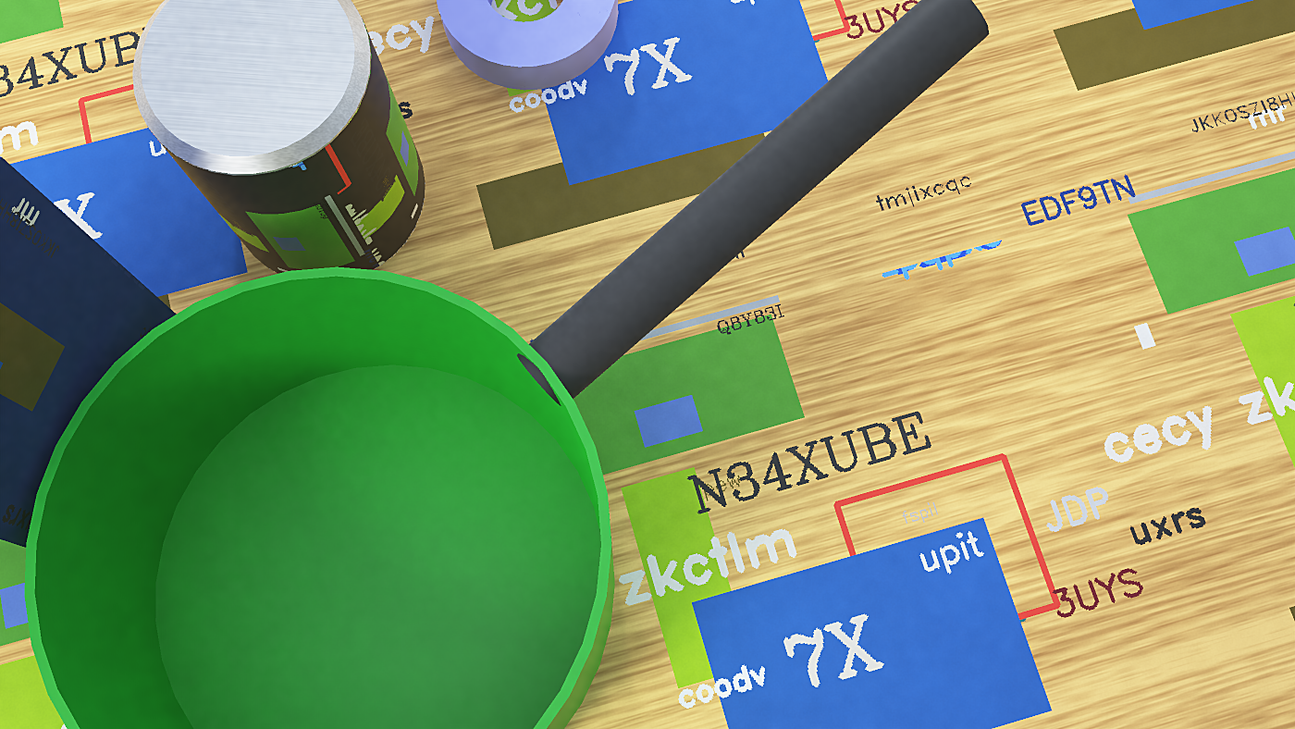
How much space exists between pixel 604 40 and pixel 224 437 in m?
0.208

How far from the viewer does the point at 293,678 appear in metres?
0.482

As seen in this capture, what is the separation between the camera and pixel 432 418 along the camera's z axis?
1.663 feet

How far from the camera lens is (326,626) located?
487mm

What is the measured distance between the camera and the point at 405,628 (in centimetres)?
48.7

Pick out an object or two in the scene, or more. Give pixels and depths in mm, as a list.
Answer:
- pot (386, 473): 502 mm

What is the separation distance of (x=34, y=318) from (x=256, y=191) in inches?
3.21

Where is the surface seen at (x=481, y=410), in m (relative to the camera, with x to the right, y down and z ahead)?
(-0.060, 0.017, 0.507)

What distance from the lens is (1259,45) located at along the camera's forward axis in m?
0.547

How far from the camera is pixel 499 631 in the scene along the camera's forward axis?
48.6 cm

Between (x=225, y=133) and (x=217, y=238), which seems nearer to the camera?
(x=225, y=133)

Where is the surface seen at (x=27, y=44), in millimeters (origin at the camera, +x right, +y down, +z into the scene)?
(-247, -127, 555)

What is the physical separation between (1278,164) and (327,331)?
0.361 m

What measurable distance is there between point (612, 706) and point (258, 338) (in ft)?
0.569

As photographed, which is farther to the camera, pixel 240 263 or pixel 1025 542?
pixel 240 263

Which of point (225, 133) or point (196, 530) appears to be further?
point (196, 530)

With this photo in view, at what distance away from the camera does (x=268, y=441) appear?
50.5 cm

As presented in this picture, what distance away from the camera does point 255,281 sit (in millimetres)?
426
